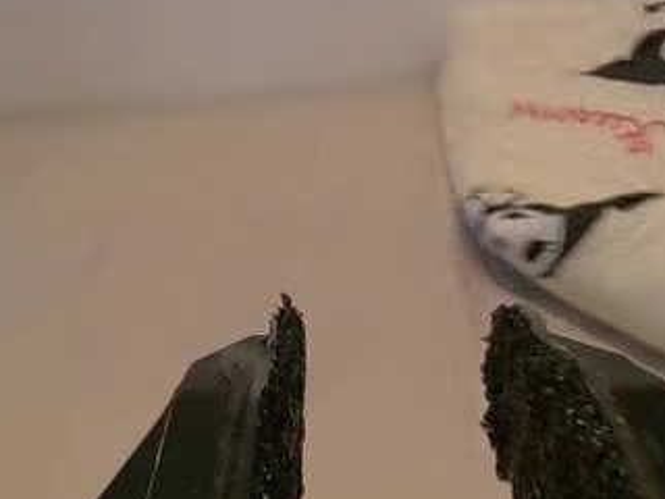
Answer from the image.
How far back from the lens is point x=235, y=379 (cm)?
Roughly 8.2 cm

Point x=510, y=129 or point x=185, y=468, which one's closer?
Point x=185, y=468

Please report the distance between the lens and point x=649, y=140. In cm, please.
Roughly 76.6 cm

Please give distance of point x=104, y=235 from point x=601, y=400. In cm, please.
Roughly 75.8 cm

